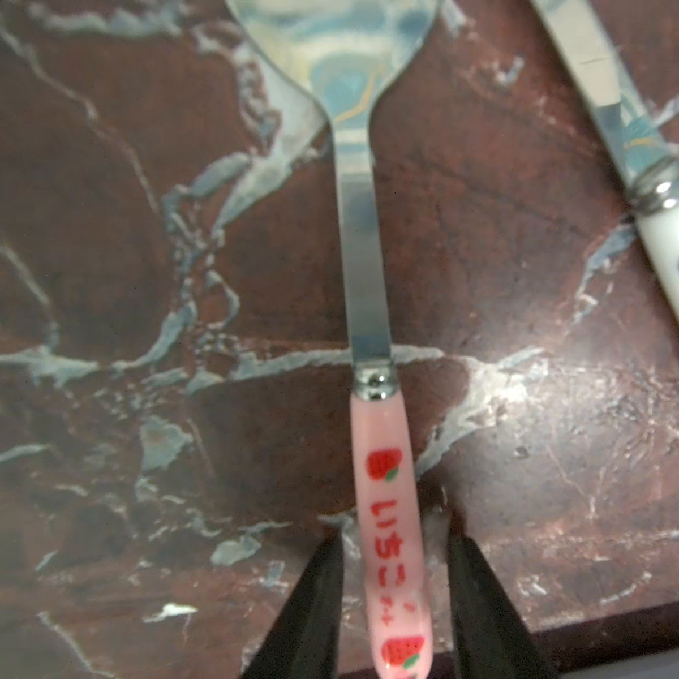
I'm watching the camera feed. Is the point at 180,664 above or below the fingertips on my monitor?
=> below
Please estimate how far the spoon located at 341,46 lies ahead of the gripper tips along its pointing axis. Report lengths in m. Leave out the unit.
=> 0.011
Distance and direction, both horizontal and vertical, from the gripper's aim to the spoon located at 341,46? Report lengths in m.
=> 0.009 to the left, 0.099 up
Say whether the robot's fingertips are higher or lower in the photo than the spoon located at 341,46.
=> lower
